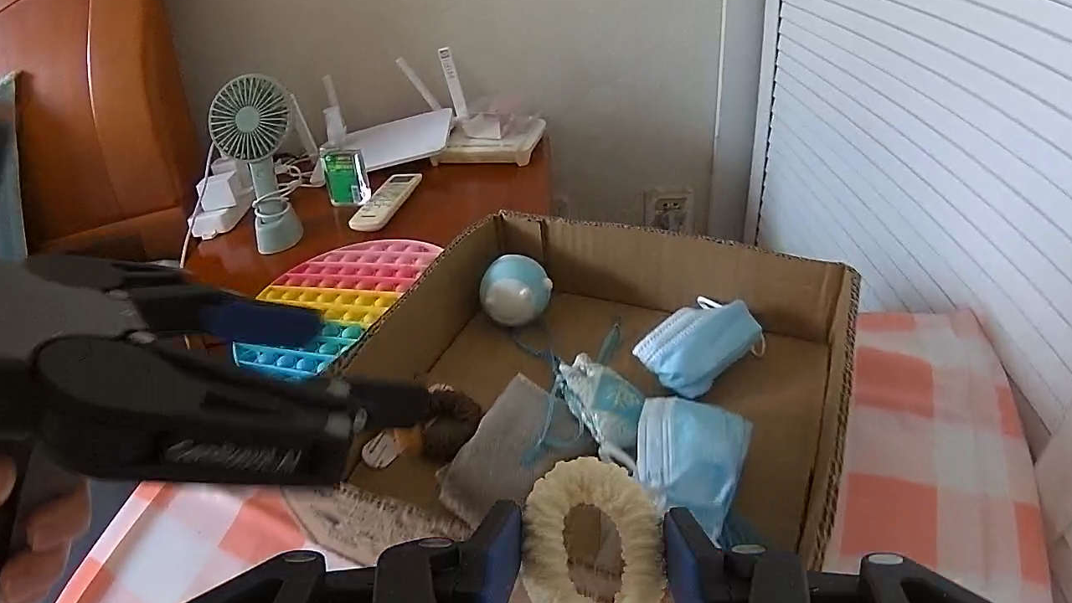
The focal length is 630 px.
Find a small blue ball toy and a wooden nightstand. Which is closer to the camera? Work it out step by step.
Small blue ball toy: pixel (514, 289), depth ≈ 39.5 cm
Wooden nightstand: pixel (458, 194), depth ≈ 73.5 cm
Depths: 39.5 < 73.5
Answer: small blue ball toy
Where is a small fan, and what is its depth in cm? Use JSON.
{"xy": [249, 119], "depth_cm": 58.5}
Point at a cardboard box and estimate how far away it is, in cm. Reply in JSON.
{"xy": [607, 270], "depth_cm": 43.3}
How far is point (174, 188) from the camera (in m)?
0.685
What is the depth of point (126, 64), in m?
0.571
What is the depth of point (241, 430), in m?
0.134
